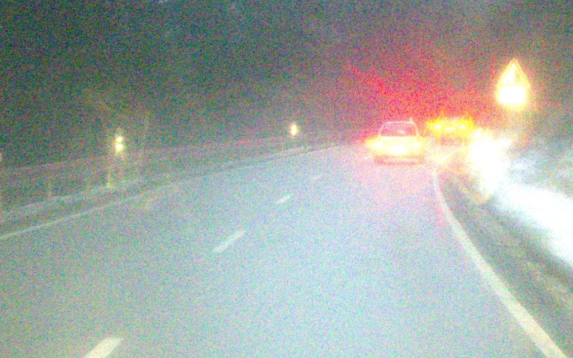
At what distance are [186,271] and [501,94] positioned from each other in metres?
28.2

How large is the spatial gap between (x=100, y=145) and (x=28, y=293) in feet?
105

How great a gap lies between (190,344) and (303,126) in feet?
221

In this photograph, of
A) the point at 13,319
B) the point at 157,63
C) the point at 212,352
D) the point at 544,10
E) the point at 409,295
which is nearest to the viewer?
the point at 212,352

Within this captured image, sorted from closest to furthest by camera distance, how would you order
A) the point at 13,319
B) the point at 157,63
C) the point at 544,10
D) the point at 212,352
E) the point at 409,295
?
the point at 212,352
the point at 13,319
the point at 409,295
the point at 544,10
the point at 157,63

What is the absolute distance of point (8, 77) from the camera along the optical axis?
1745 inches

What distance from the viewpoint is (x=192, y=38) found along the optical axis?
6346 cm

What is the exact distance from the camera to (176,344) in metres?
12.2

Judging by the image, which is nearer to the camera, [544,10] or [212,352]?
[212,352]

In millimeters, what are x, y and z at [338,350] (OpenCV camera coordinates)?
(339, 1094, 12101)

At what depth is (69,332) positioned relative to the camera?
498 inches

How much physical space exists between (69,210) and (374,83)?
17.6 meters

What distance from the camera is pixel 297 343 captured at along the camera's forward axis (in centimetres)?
1245

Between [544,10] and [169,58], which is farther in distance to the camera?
[169,58]

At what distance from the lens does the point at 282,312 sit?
14243 mm

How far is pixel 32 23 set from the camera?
47674 millimetres

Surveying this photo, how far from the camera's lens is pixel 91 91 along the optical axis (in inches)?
1886

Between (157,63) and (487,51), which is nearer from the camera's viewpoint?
(487,51)

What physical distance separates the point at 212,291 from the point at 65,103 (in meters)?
31.7

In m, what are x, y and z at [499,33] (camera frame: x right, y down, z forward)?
(5.15, -3.48, 45.23)

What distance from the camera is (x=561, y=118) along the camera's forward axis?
4504 centimetres

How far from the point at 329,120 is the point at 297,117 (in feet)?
4.44

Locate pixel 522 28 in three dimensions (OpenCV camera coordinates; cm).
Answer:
(571, -362, 4523)
